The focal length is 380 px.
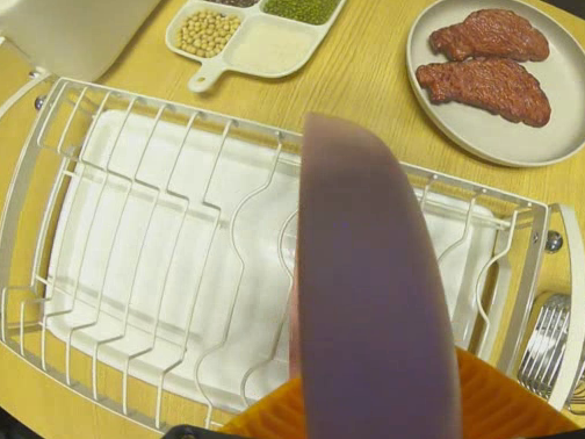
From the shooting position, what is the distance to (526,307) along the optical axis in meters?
0.198

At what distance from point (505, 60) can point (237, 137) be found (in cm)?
26.3

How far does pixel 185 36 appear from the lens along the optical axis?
0.335 m

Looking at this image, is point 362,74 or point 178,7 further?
point 178,7

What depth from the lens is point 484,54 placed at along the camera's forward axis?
297 millimetres

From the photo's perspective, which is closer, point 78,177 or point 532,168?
point 532,168

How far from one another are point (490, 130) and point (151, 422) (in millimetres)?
445

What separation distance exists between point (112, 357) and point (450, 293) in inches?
12.47

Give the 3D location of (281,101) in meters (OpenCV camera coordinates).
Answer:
(-0.014, -0.118, 0.323)

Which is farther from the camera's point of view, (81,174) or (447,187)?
(81,174)

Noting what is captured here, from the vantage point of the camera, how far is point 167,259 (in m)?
0.313

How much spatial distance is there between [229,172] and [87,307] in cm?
20.2

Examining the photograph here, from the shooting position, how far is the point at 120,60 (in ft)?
1.170

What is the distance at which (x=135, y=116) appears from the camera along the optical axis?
0.326 metres

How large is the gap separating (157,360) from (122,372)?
1.92 inches

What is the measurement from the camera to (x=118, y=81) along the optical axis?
0.352 metres

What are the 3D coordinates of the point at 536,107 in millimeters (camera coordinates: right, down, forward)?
(218, -119, 281)

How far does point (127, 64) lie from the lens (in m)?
0.354

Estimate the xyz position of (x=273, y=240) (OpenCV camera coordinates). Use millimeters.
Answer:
(-16, 20, 304)

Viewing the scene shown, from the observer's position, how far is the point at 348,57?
1.059 ft

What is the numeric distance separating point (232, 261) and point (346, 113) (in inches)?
6.75
